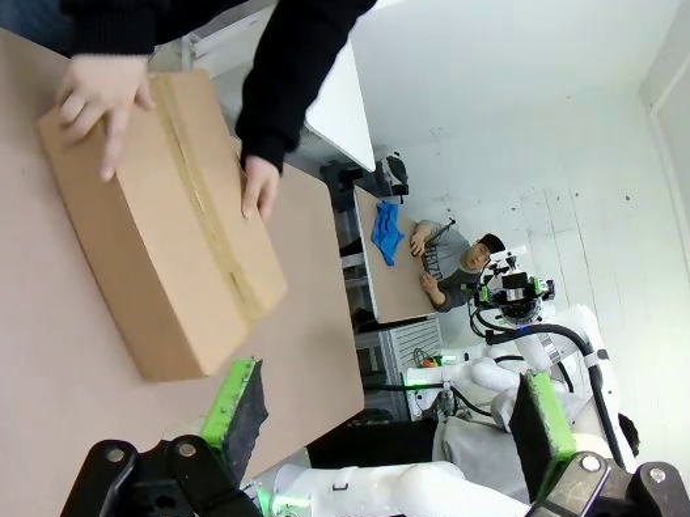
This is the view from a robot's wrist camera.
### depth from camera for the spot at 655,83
2.474 metres.

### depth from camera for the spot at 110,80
0.379 metres.

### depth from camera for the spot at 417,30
2.052 metres.

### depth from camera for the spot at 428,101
2.755 metres.

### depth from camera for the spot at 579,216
2.865 metres.

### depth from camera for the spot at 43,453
0.387 metres.

